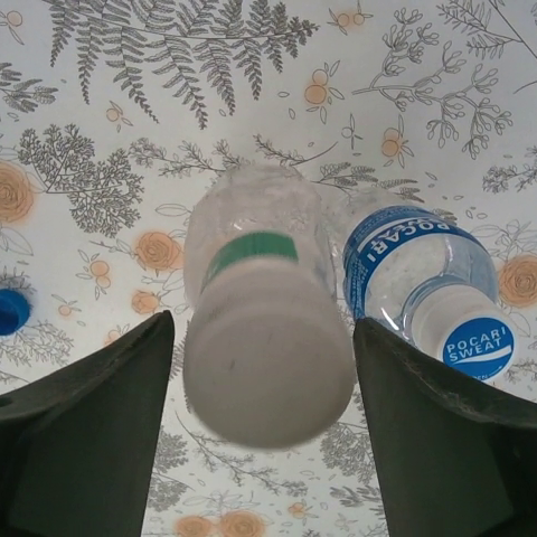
Would a camera move just long enough to touch the blue cap at pixel column 3, row 310 be too short to touch the wider bottle at pixel column 270, row 371? no
Someone faces the lens and wants the wider bottle at pixel column 270, row 371. Starting from the blue cap at pixel column 3, row 310, which way should they reach, their right or left? left
To carry something from the blue cap at pixel column 3, row 310 over to the wider bottle at pixel column 270, row 371, which direction in the camera image does the arm travel, right or left? right
Suppose both were swapped for identical balls at the same spots. Which ball would appear larger, the blue cap at pixel column 3, row 310 or the wider bottle at pixel column 270, row 371? the wider bottle
